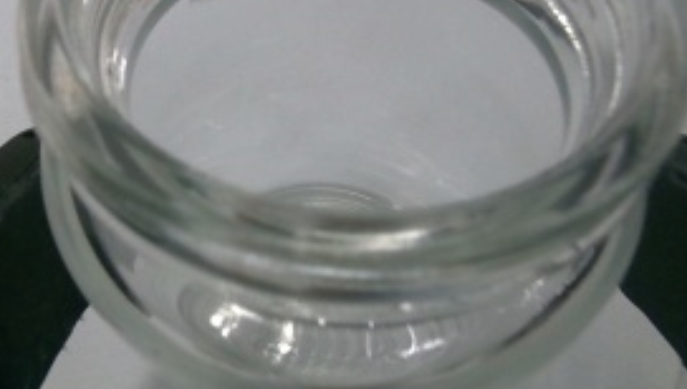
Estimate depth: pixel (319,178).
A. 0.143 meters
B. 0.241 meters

A

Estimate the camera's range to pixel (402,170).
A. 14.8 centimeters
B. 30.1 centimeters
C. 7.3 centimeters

A

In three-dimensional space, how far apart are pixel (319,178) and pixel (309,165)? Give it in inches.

0.2 inches

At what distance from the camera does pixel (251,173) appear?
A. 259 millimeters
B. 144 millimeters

B

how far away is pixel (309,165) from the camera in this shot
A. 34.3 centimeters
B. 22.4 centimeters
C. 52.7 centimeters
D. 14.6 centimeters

D

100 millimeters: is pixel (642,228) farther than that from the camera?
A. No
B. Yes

A

